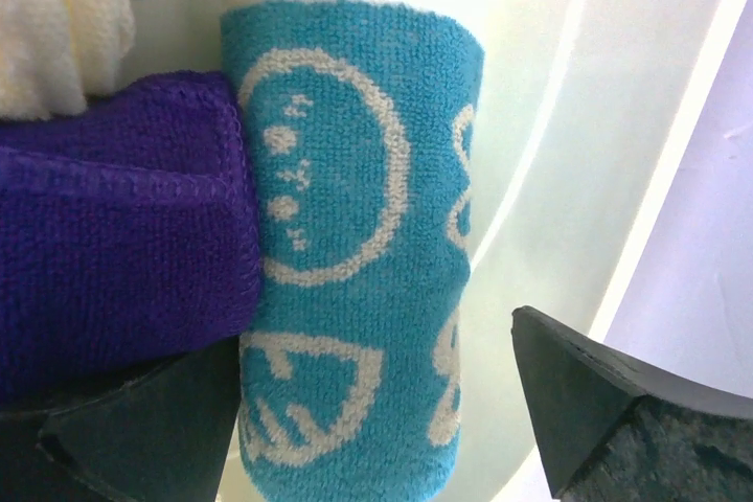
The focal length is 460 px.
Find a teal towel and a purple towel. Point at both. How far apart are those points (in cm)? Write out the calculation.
Teal towel: pixel (352, 73), depth ≈ 8.6 cm
Purple towel: pixel (97, 253), depth ≈ 7.4 cm
Offset in the image plane ≈ 5.3 cm
Depth offset = 8.6 − 7.4 = 1.2 cm
Total distance = √(offset in the image plane² + depth offset²) = √(5.3² + 1.2²) = 5.4 cm
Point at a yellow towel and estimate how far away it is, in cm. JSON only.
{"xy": [29, 52], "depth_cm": 6.5}
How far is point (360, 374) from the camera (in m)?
0.100
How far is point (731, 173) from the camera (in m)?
0.123
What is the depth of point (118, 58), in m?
0.075
